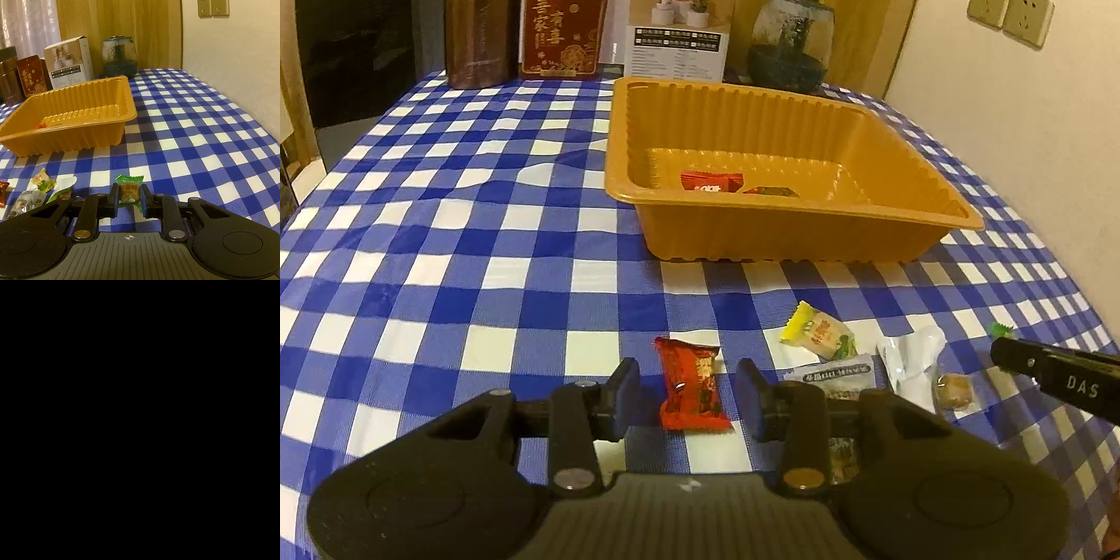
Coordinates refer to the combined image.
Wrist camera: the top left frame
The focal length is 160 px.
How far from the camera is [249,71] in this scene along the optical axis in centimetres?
30.7

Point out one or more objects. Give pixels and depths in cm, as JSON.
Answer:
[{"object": "green candy", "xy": [129, 189], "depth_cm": 13.1}]

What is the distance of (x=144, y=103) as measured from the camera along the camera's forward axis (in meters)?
0.40

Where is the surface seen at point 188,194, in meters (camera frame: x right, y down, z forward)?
(0.062, 0.068, 0.187)

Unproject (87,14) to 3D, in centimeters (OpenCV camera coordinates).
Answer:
(-19.8, -50.7, 47.1)

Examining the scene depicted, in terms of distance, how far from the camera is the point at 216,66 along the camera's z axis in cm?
44.3

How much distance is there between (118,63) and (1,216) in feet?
1.80

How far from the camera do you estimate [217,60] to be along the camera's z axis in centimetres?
43.1

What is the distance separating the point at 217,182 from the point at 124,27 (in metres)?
0.64

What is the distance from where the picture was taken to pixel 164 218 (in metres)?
0.07

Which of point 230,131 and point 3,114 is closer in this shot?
point 230,131

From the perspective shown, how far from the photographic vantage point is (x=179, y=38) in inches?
23.75

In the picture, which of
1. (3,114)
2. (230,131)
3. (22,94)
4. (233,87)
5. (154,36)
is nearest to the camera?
(230,131)

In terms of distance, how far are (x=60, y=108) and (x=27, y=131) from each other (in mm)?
190

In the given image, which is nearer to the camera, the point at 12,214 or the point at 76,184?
the point at 12,214

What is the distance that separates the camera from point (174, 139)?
0.906 feet

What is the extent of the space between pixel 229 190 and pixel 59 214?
0.20m

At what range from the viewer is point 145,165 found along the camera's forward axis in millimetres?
232
